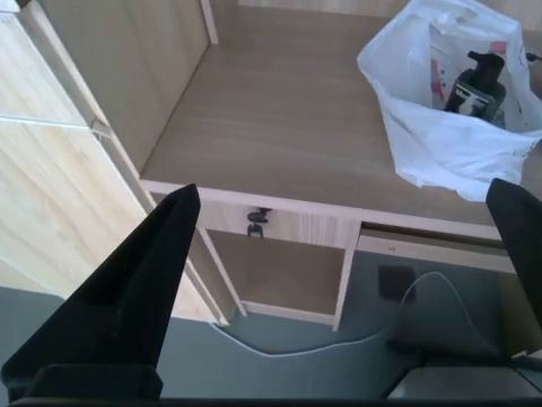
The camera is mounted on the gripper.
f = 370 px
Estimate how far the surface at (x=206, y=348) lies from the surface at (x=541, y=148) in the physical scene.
94.1 cm.
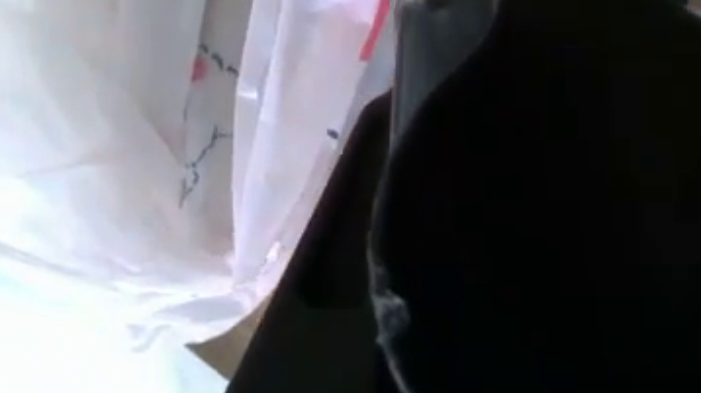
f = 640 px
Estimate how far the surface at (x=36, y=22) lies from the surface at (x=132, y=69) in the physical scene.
4.4 cm.
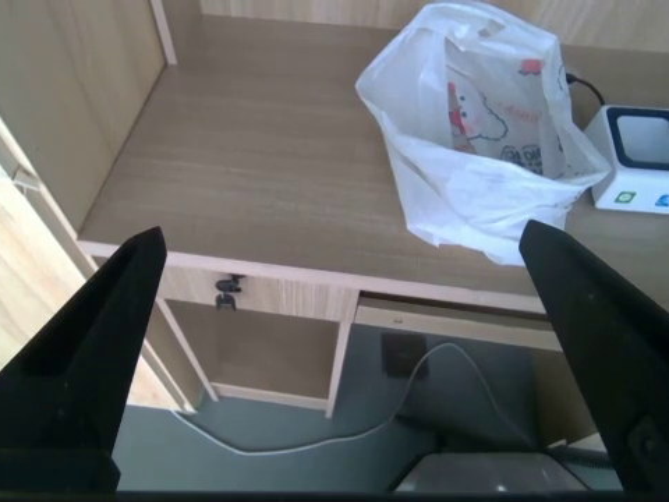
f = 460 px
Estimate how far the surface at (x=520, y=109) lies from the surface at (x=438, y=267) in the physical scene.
27.3 cm.
